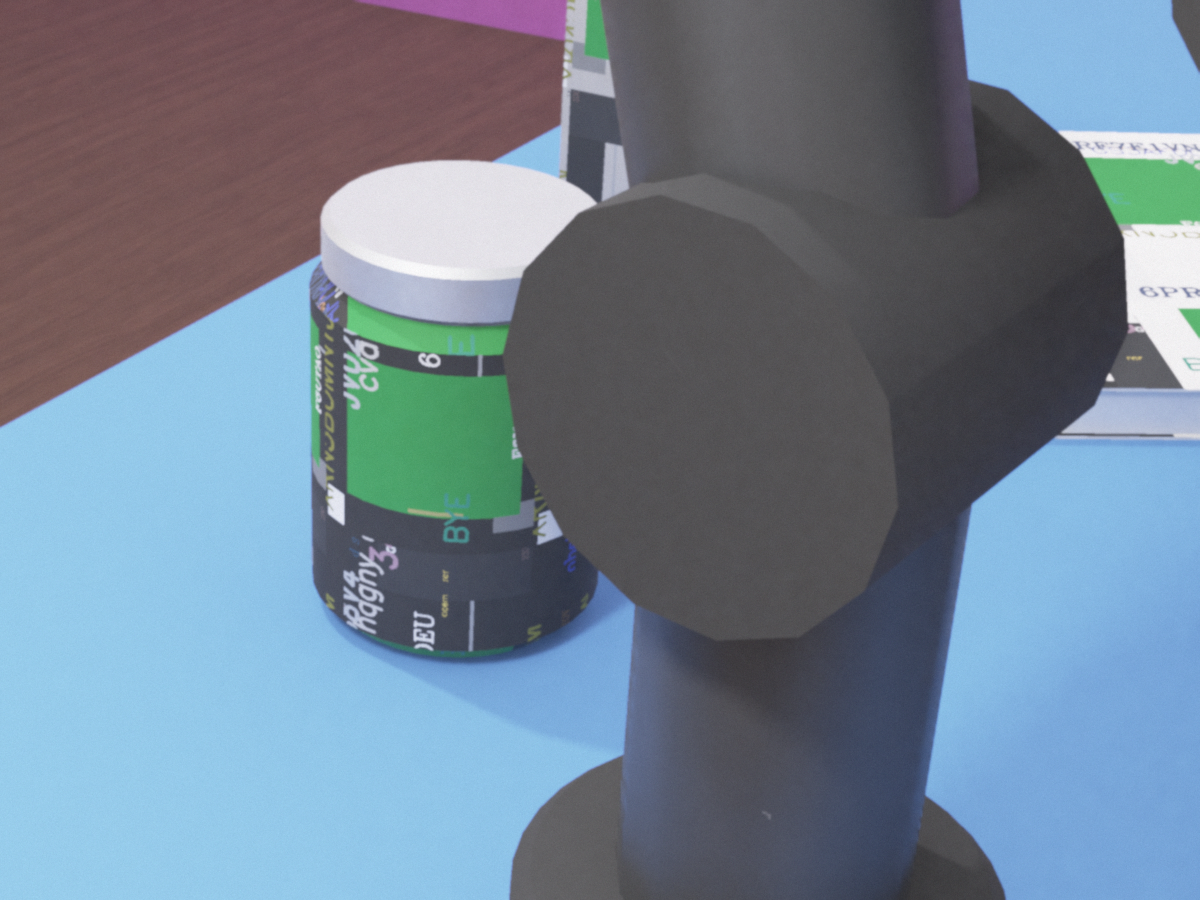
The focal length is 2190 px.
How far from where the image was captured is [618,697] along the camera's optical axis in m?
0.552

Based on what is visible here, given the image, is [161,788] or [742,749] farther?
[161,788]

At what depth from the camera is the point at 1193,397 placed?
0.684 metres

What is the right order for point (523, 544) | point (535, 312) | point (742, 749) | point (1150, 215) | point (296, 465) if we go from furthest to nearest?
point (1150, 215) > point (296, 465) > point (523, 544) > point (742, 749) > point (535, 312)

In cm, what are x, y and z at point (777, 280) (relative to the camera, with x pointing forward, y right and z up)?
(33.2, 2.7, 2.6)

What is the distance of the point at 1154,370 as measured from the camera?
2.266 feet

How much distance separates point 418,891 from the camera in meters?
0.484

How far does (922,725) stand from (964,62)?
0.123m

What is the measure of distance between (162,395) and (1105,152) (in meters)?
0.392

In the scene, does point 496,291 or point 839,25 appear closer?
point 839,25

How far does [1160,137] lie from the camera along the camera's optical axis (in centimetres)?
87.5

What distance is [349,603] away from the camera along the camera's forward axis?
55.9cm

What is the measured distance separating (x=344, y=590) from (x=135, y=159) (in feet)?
8.935

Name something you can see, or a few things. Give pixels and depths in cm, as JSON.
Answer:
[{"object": "jar", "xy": [432, 413], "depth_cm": 52.1}]

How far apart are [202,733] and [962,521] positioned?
221 millimetres

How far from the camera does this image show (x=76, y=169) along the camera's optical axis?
3129mm

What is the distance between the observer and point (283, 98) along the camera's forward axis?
3424 millimetres

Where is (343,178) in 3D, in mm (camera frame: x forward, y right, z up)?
(3155, -370, 392)
